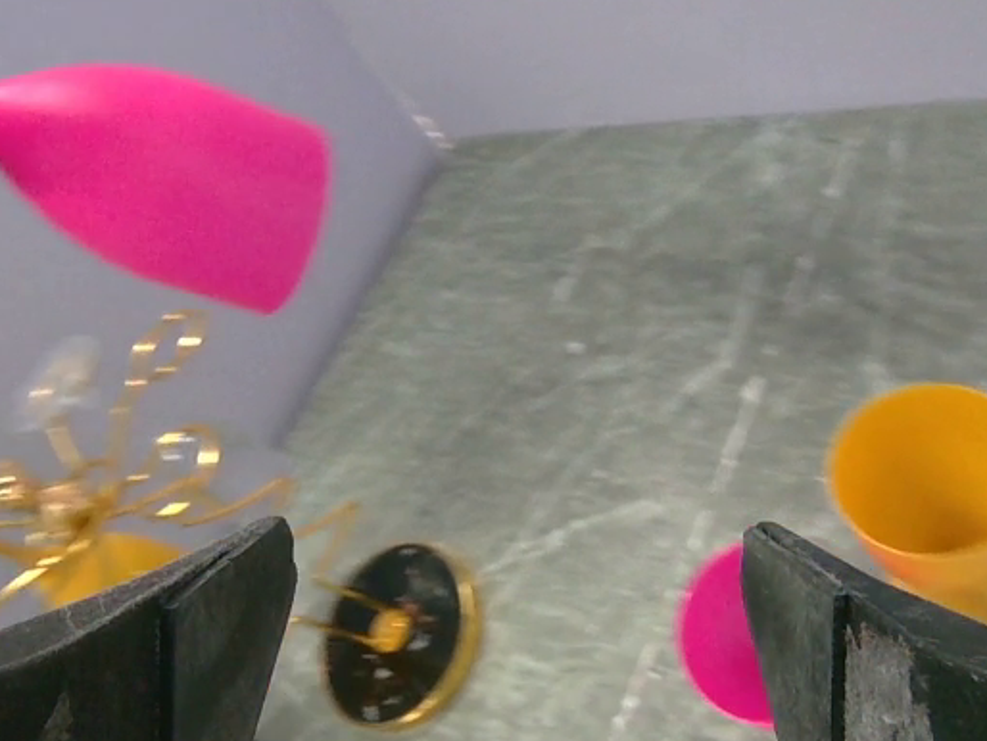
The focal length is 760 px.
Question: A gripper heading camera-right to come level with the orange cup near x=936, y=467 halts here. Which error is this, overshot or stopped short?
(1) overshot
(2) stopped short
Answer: (2) stopped short

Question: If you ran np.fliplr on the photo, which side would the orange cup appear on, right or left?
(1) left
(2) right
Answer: (1) left

